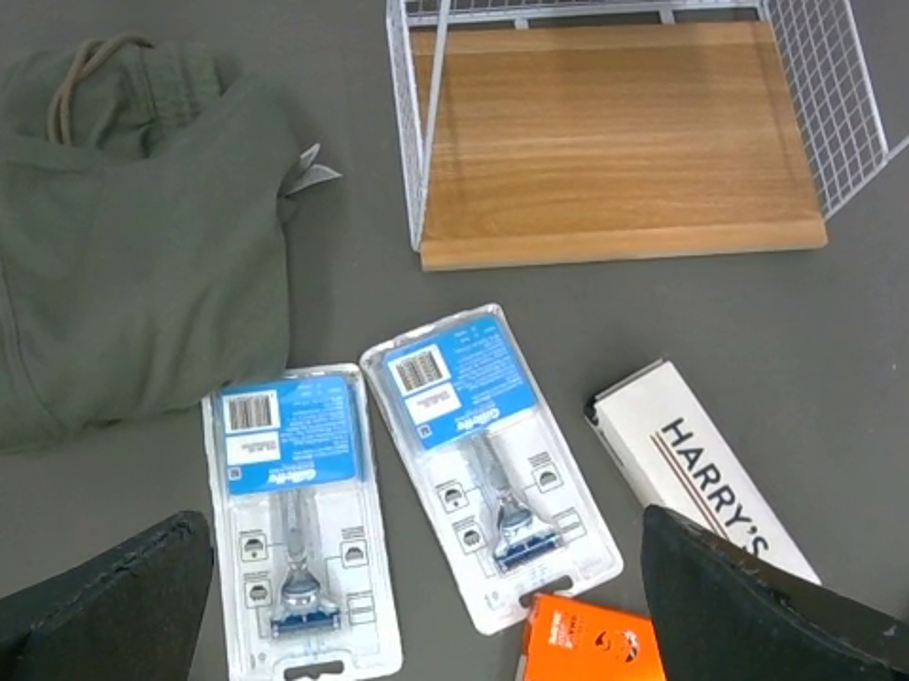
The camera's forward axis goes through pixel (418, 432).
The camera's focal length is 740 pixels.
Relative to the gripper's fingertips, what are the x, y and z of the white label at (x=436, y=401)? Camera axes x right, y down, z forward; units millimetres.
(10, -38, 321)
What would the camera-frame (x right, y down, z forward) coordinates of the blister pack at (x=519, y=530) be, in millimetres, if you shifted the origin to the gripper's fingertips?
(62, 42, 315)
